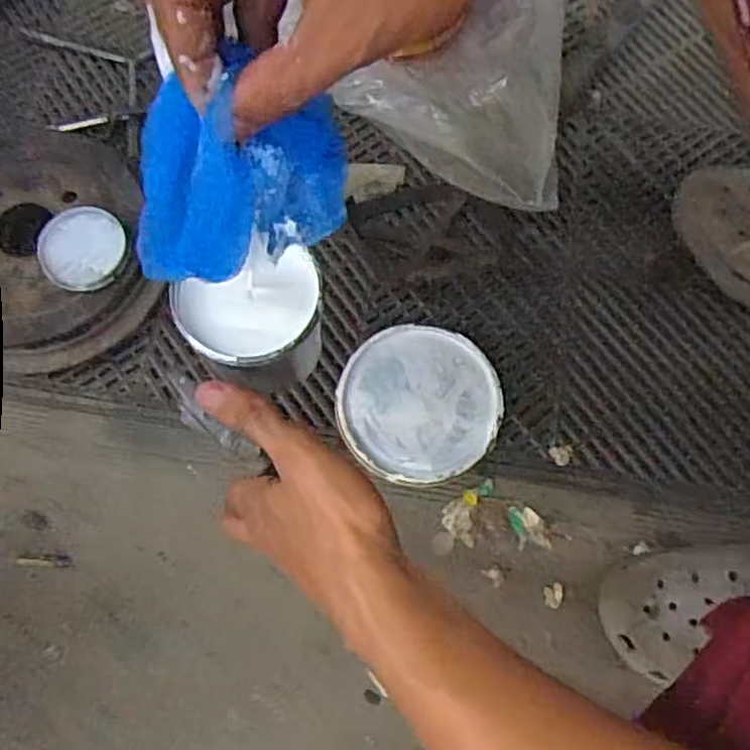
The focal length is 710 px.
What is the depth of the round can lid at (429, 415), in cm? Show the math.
Edges: (334, 407), (504, 407)
Physical size ≈ 16.0 cm
Apparent size = 504 - 334 = 170 px
Depth = focal length × physical size / apparent size = 710 × 16.0 / 170 = 66.8 cm
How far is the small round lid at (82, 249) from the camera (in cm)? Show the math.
Edges: (36, 249), (127, 249)
Physical size ≈ 8.2 cm
Apparent size = 127 - 36 = 91 px
Depth = focal length × physical size / apparent size = 710 × 8.2 / 91 = 64.0 cm
